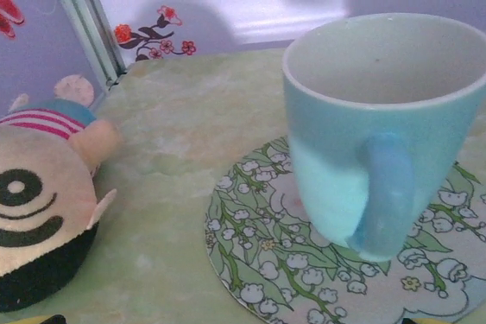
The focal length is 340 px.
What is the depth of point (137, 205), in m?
0.260
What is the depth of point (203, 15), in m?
0.428
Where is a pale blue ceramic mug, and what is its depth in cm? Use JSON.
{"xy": [382, 130], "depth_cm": 12.1}
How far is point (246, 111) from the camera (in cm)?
32.4
